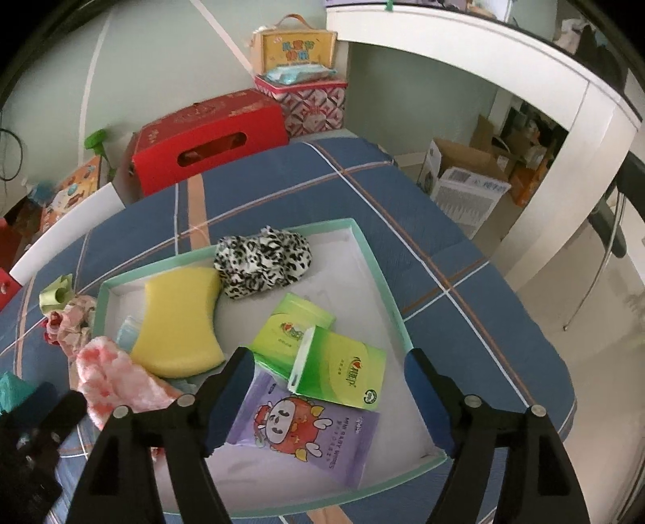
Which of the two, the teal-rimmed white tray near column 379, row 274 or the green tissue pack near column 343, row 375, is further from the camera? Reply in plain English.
Of the teal-rimmed white tray near column 379, row 274 and the green tissue pack near column 343, row 375, the one farther from the camera is the teal-rimmed white tray.
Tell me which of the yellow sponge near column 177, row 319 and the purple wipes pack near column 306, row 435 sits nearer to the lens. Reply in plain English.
The yellow sponge near column 177, row 319 and the purple wipes pack near column 306, row 435 differ in depth, and the closer of them is the purple wipes pack.
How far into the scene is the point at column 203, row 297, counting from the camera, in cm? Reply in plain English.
Along the camera's viewing axis, the point at column 203, row 297 is 18.3 cm out.
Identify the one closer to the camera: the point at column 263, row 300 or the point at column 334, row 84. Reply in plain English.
Depth-wise, of the point at column 263, row 300 and the point at column 334, row 84, the nearer is the point at column 263, row 300.
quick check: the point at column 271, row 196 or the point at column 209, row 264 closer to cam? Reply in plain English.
In the depth comparison of the point at column 271, row 196 and the point at column 209, row 264, the closer one is the point at column 209, row 264.
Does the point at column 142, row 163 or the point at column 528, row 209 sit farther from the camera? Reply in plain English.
Measured from the camera, the farther of the point at column 142, row 163 and the point at column 528, row 209 is the point at column 142, row 163.
